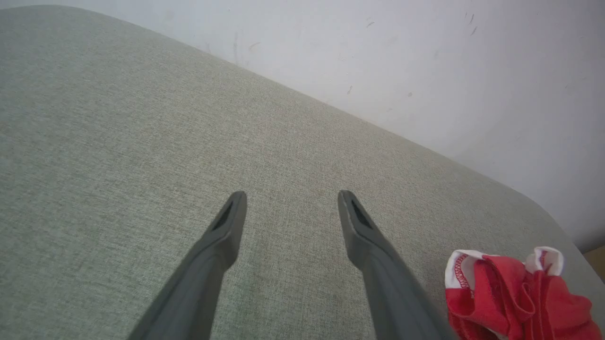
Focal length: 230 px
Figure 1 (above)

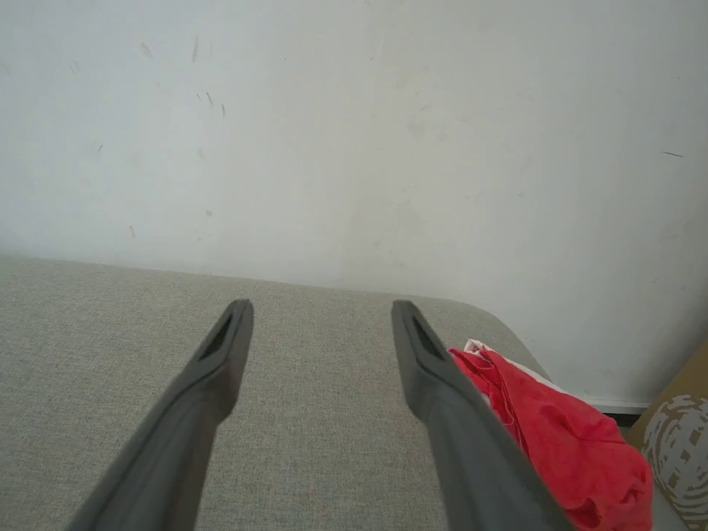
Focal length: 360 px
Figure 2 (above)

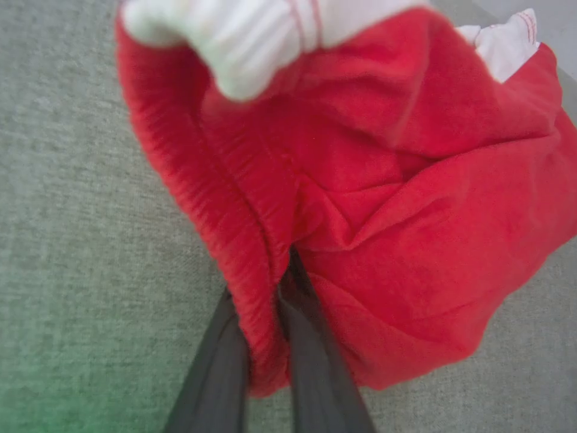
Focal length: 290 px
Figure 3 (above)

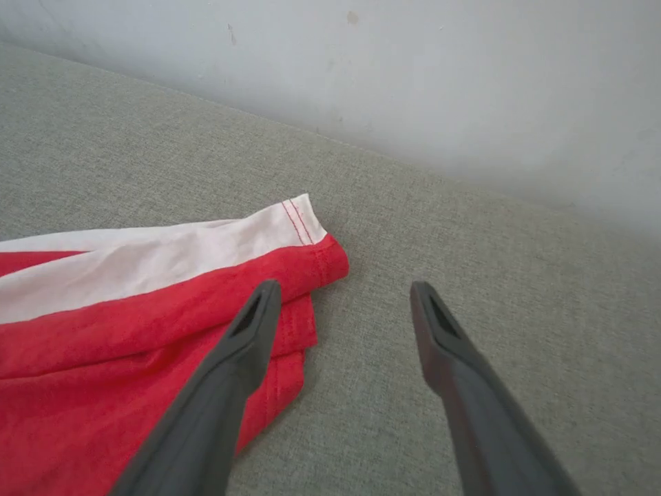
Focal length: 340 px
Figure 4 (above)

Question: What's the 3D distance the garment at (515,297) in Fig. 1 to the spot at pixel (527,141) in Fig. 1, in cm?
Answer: about 60.7 cm

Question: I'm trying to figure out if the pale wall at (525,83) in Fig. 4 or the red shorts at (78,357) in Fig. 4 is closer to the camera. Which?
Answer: the red shorts

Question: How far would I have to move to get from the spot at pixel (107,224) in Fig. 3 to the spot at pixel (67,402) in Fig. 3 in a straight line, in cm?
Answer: about 4.8 cm

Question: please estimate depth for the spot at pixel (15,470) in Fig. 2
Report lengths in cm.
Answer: about 19.2 cm

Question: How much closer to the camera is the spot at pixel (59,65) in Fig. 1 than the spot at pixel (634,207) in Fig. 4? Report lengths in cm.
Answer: 11.3 cm

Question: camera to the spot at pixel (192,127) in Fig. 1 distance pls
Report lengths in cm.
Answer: about 22.4 cm

